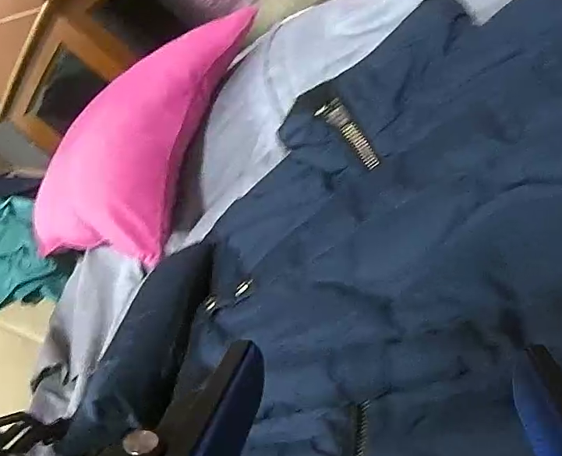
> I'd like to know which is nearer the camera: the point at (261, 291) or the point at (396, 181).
point at (396, 181)
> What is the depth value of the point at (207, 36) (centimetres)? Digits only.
65.5
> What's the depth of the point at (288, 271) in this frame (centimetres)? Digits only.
32.6
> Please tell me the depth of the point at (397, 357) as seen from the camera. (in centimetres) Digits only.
21.1
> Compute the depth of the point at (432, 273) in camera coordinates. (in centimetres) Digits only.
21.9
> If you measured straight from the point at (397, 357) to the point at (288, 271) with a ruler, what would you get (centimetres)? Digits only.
12.8
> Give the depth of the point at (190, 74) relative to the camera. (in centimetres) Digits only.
62.8
